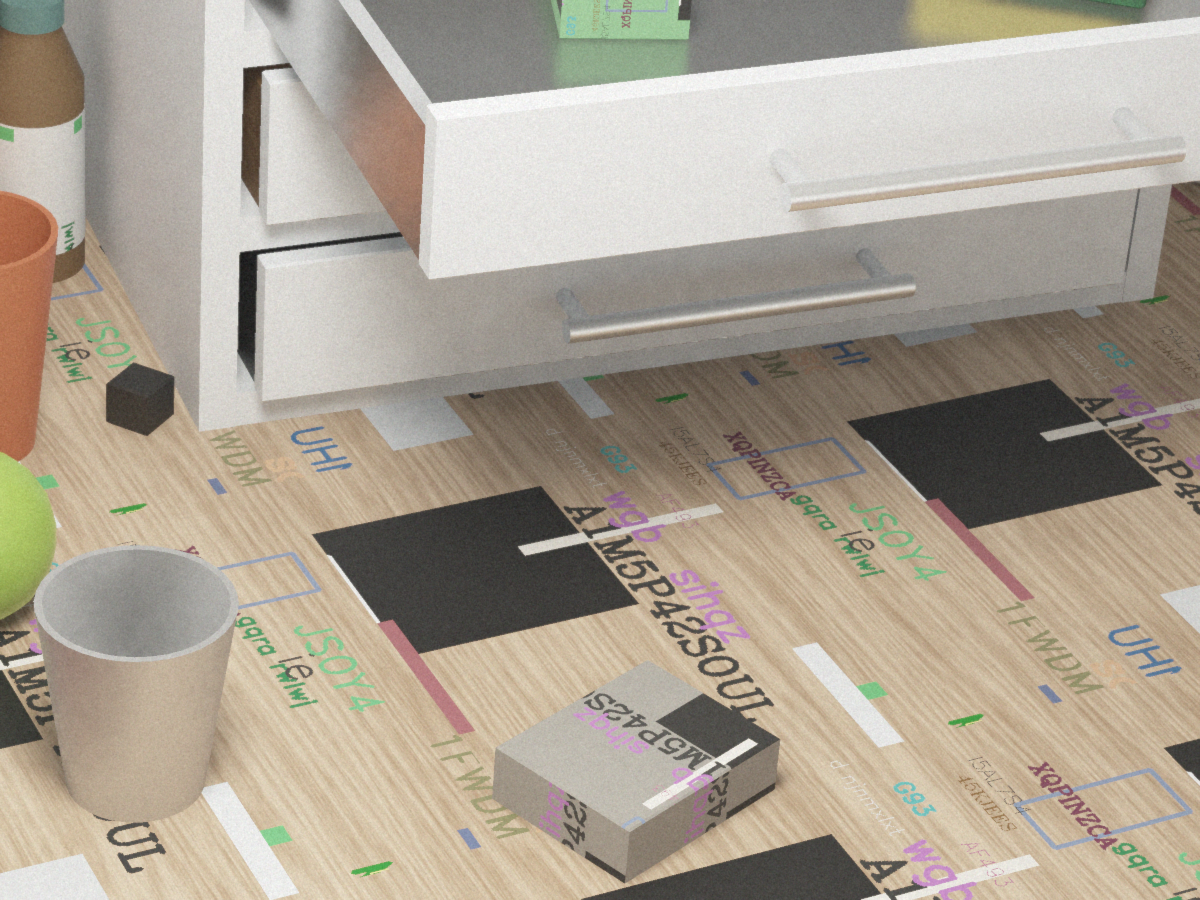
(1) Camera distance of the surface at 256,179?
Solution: 1.68 meters
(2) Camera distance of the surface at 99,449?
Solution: 1.71 meters
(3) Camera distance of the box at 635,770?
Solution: 1.50 meters
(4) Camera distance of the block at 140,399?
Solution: 1.71 meters
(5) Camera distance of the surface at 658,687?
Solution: 1.54 meters
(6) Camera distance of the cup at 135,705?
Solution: 1.45 meters
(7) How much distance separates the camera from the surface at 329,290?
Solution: 1.70 meters
